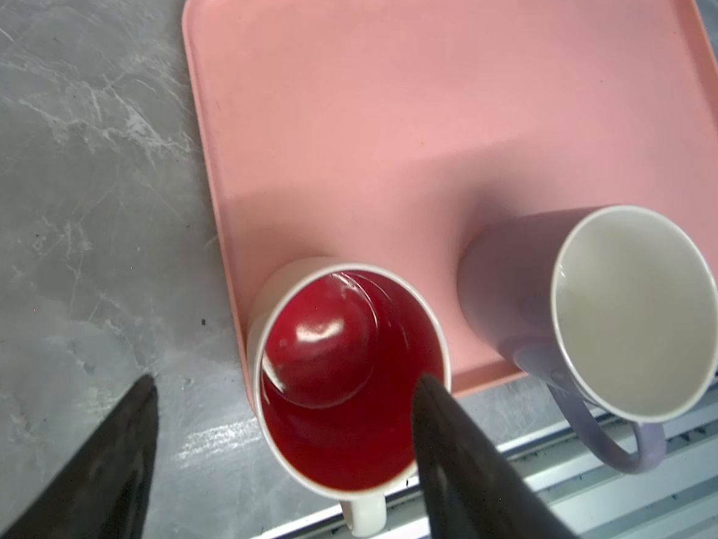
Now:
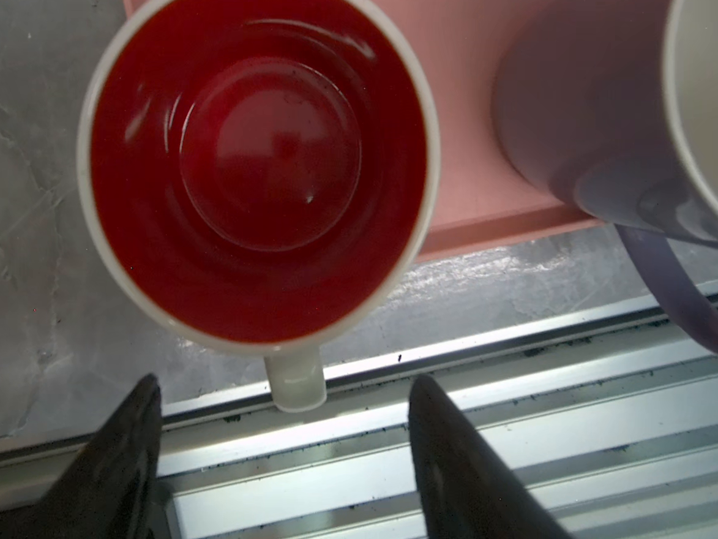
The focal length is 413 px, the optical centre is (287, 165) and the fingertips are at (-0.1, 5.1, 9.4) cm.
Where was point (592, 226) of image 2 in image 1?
[527, 375]
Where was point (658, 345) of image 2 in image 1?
[580, 455]
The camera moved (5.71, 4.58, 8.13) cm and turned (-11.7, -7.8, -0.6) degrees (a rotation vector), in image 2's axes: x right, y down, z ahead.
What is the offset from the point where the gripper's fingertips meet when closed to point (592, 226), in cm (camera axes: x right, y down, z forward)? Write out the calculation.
Same point in image 1: (527, 375)
Lens distortion: small, but non-square pixels can throw off triangulation
Estimated depth ≈ 16.8 cm
Right of the camera ≈ 12.5 cm
Down from the camera ≈ 2.3 cm
From the fingertips = (right, down, depth) - fingertips = (12.5, 2.3, 16.8) - (-0.1, 5.1, 9.4) = (12.6, -2.8, 7.4) cm
Would closing now pinch that exact spot? no
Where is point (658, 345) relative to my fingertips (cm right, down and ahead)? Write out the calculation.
Same point in image 1: (580, 455)
Lens distortion: small, but non-square pixels can throw off triangulation
Estimated depth ≈ 18.6 cm
Right of the camera ≈ 16.8 cm
Down from the camera ≈ 7.6 cm
From the fingertips = (right, down, depth) - fingertips = (16.8, 7.6, 18.6) - (-0.1, 5.1, 9.4) = (16.9, 2.5, 9.2) cm
Would closing now pinch that exact spot? no
